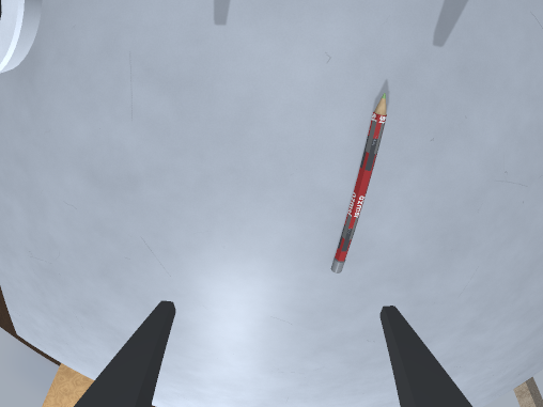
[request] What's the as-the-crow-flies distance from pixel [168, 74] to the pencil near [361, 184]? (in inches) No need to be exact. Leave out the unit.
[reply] 5
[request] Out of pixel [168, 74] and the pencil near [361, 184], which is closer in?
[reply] pixel [168, 74]
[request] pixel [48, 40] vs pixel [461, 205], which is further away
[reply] pixel [461, 205]
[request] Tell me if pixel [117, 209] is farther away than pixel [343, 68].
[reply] Yes.
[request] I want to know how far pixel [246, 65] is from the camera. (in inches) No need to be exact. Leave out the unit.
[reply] 6
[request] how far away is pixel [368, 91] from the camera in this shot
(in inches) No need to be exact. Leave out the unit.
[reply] 6
